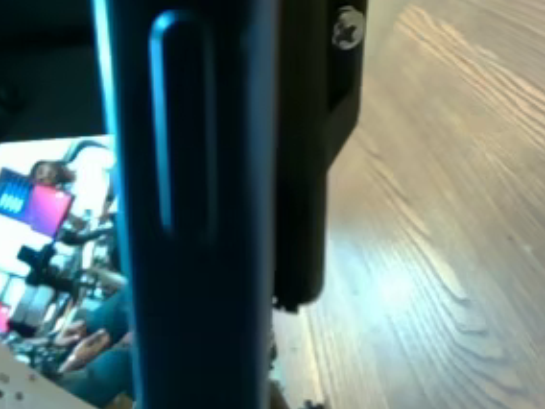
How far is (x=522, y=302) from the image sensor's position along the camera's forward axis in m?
0.464

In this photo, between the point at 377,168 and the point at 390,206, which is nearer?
the point at 390,206

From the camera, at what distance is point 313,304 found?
72.9 cm

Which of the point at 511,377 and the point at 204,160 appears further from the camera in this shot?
the point at 511,377

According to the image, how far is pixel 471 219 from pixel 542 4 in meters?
0.217

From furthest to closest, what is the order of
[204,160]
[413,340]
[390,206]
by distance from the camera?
[390,206]
[413,340]
[204,160]

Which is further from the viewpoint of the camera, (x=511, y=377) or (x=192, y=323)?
(x=511, y=377)

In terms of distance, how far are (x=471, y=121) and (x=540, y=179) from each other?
126 mm

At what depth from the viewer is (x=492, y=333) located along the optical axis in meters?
0.476

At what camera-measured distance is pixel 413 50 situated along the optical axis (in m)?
0.771

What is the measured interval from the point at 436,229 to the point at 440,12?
1.004 feet

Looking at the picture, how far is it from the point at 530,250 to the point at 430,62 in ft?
1.034

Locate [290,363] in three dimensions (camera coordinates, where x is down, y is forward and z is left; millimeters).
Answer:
(181, 721, -20)

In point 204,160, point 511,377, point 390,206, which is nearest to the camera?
point 204,160

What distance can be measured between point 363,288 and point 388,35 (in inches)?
14.95

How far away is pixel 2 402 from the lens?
367 millimetres

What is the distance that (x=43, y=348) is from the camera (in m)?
1.454

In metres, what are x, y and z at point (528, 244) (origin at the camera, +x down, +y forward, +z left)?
(0.030, 0.481, -0.192)

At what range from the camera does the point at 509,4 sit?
633 millimetres

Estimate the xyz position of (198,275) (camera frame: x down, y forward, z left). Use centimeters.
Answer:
(0.6, 5.0, 0.6)

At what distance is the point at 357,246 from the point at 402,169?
0.096m

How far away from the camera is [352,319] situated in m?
0.648

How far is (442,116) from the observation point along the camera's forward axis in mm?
656
